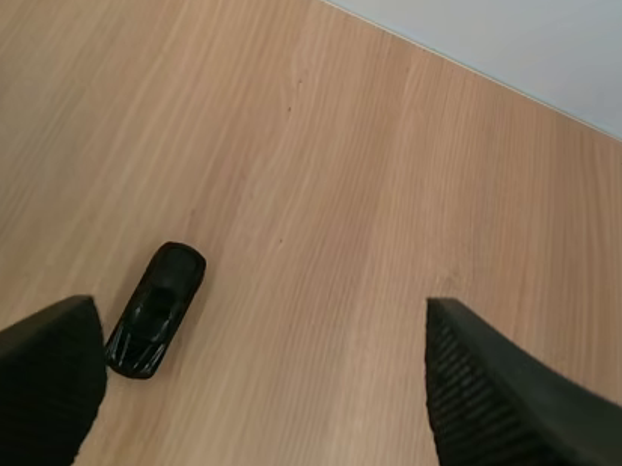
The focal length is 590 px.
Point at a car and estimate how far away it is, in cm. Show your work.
Location: (157, 309)
Edge pixels: (122, 374), (188, 245)
Span in the image = √((188 - 122)² + (374 - 245)²) = 145 px
Physical span ≈ 6.8 cm
Depth = focal length × physical span / span in the image = 590 × 6.8 / 145 = 27.7 cm
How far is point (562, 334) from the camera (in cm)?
38.6
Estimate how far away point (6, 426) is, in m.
0.083
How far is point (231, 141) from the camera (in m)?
0.354
